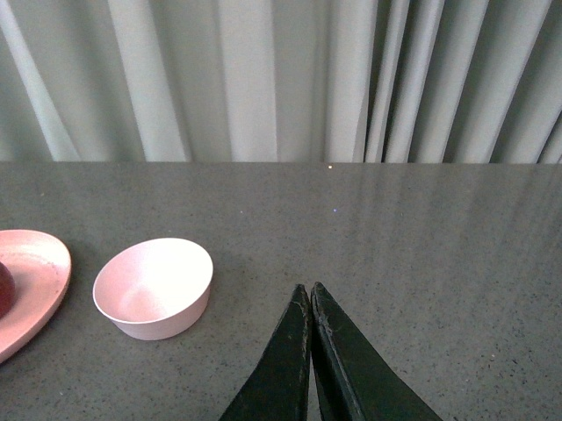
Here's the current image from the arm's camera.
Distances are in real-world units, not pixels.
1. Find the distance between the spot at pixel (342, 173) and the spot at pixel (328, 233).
0.190 m
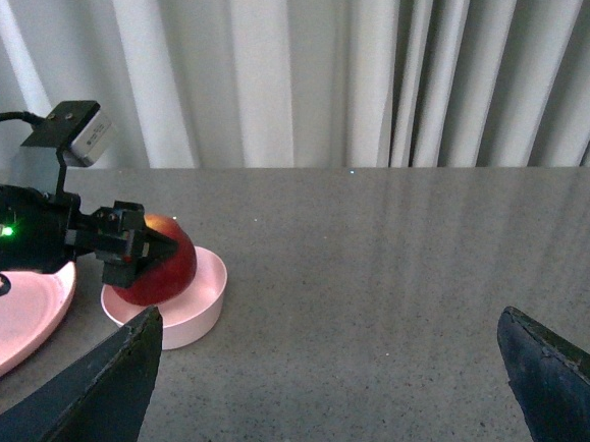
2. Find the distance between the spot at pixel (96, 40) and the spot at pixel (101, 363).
0.698 m
